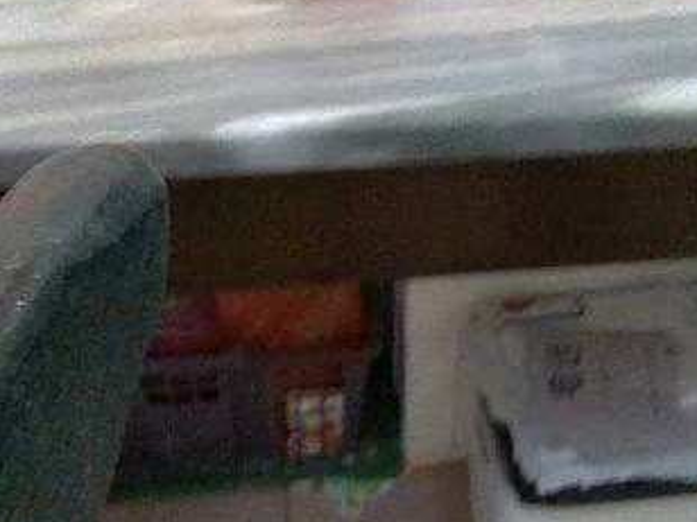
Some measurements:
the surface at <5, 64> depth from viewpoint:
34.5 cm
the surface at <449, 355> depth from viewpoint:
95.9 cm
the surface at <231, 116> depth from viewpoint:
30.8 cm
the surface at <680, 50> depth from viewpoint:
34.5 cm
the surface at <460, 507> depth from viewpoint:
103.4 cm
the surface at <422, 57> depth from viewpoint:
34.3 cm
